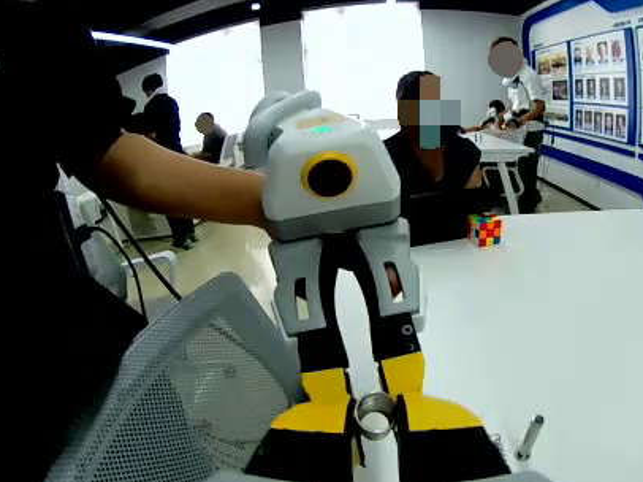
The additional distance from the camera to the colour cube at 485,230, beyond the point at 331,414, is 0.54 m.
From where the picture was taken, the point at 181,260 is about 2.99 m away.
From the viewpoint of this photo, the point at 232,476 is 0.06 m away.
